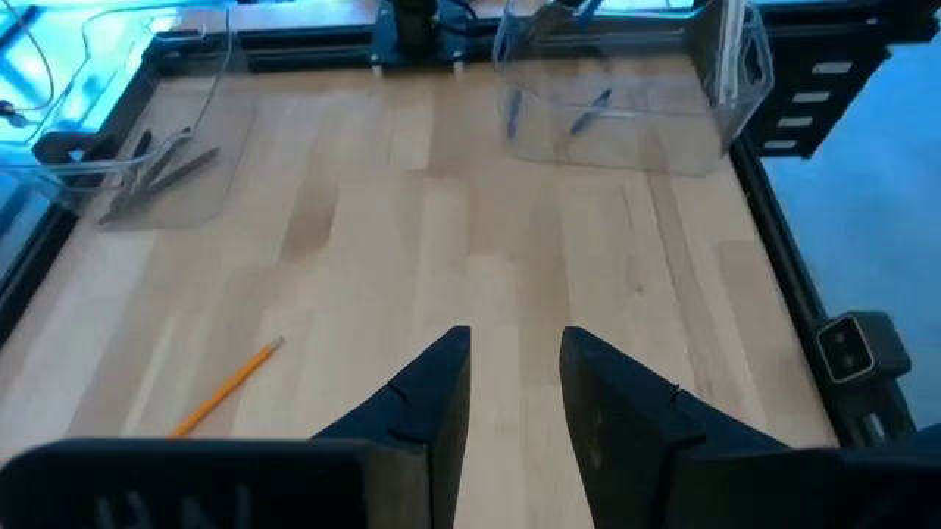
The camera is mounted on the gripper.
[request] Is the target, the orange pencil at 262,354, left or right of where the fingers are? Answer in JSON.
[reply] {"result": "left"}
